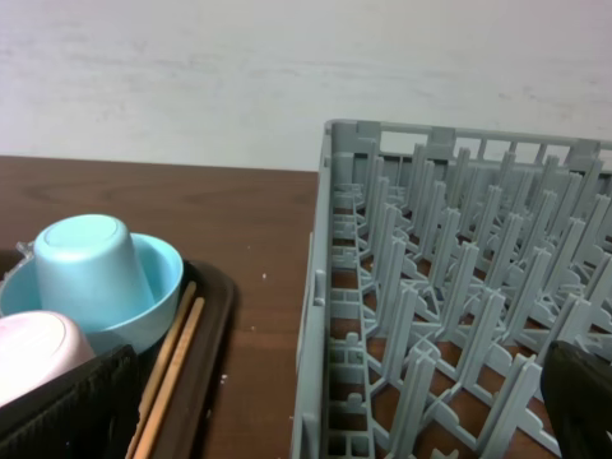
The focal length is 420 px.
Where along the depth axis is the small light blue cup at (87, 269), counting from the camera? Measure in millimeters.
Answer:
266 millimeters
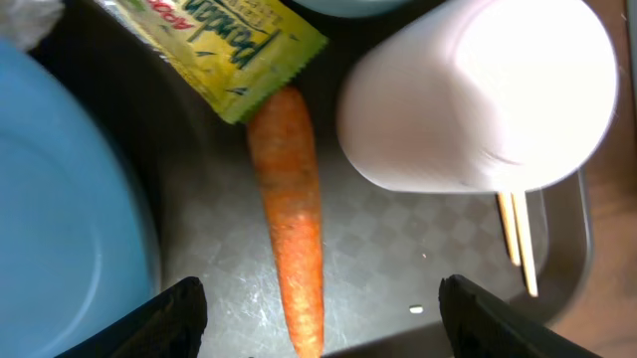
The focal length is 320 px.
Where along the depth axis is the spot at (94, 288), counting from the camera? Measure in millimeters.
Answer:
152 millimeters
